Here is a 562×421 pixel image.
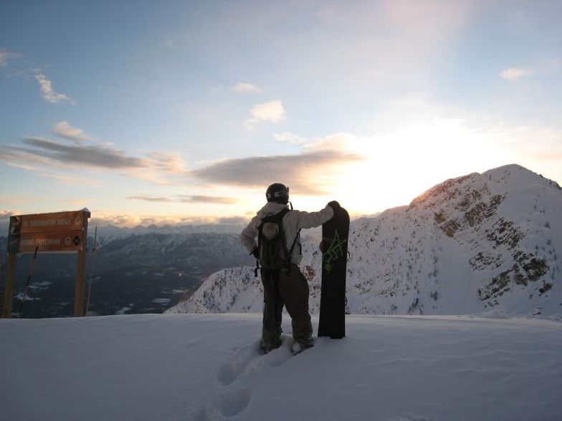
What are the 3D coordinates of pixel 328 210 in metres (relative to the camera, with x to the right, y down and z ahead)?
(0.63, 0.00, 4.61)

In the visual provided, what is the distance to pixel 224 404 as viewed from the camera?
11.0 feet

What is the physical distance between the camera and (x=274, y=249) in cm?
457

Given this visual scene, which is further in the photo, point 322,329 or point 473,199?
point 473,199

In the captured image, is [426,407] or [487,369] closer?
[426,407]

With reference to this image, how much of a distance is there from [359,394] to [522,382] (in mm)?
1383

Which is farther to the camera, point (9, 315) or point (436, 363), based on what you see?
point (9, 315)

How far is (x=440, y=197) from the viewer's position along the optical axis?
94.2 feet

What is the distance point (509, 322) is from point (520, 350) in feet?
8.04

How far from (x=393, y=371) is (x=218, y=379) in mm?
1851

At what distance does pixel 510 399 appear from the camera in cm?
274

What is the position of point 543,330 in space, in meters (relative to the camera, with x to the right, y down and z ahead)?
(3.44, 1.57, 4.54)

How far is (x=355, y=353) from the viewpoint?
398 cm

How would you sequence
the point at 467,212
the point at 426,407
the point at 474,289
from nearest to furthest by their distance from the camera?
the point at 426,407 < the point at 474,289 < the point at 467,212

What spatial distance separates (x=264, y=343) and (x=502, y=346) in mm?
2768

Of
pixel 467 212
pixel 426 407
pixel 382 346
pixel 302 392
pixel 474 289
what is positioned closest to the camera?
pixel 426 407

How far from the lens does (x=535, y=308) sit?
12.8 meters

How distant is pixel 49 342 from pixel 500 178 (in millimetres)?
27462

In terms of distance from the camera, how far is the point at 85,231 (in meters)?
10.0

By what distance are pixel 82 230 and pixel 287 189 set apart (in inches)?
308

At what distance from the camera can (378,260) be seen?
2627 centimetres

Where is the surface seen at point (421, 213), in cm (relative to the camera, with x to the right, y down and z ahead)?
(1134, 26, 2806)

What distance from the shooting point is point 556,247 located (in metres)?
15.6
